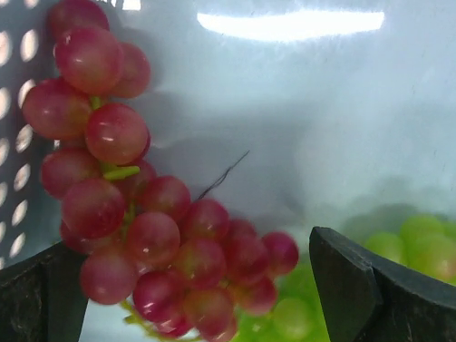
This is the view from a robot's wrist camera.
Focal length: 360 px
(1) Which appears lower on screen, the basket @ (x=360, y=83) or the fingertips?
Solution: the fingertips
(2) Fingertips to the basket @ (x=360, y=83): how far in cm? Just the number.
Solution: 8.6
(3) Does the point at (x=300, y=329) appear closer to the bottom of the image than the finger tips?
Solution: yes
